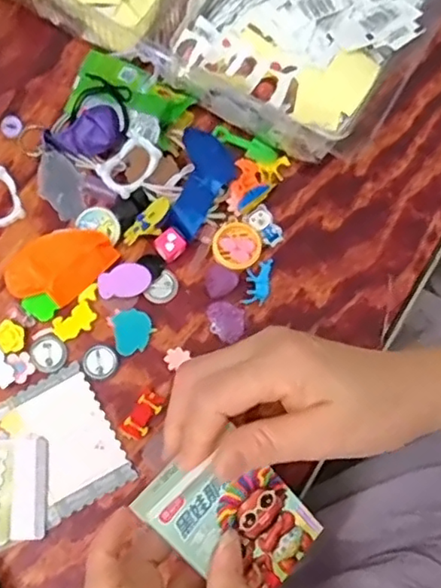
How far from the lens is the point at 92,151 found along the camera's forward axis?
430 mm

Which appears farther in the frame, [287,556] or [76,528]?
[76,528]

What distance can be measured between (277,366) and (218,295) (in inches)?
5.40

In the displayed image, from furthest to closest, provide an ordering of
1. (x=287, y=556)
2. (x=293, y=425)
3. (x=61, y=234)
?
(x=61, y=234), (x=287, y=556), (x=293, y=425)

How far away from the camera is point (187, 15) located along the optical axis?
42.6cm

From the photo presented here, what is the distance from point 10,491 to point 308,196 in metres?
0.289

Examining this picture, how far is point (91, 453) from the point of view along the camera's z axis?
1.261ft

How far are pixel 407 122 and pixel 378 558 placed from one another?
0.304 meters

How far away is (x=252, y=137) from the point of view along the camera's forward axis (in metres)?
0.445

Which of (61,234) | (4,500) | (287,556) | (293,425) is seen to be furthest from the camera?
(61,234)

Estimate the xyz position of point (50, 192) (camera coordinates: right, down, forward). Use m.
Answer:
(-0.121, -0.071, 0.426)

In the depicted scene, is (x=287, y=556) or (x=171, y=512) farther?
(x=287, y=556)

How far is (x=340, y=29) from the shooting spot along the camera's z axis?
422 mm

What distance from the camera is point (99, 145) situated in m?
0.427

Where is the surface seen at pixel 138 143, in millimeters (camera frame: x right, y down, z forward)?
(-57, -102, 421)

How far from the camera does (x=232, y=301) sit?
1.367 ft

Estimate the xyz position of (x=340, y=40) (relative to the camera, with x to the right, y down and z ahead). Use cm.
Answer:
(7.6, -16.4, 41.8)

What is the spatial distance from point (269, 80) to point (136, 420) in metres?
0.240

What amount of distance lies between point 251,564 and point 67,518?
0.128 m

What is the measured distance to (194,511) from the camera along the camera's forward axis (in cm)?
30.4

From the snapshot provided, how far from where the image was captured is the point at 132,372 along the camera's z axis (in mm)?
401

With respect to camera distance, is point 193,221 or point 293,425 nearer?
point 293,425

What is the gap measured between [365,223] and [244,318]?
111mm
